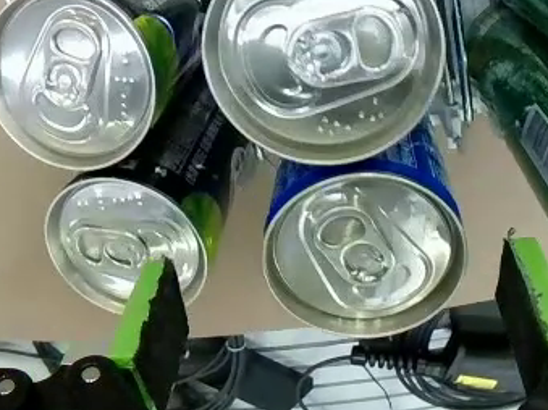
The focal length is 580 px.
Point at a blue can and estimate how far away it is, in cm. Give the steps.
Location: (366, 257)
Endpoints: (263, 268), (458, 214)
Size in pixels = √((458 − 263)² + (268 − 214)²) = 202 px
True size ≈ 5.1 cm
Distance from the camera = focal length × true size / size in pixels = 580 × 5.1 / 202 = 14.6 cm
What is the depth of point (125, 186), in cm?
15.7
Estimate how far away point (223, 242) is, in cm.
31.6
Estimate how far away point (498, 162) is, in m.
0.29
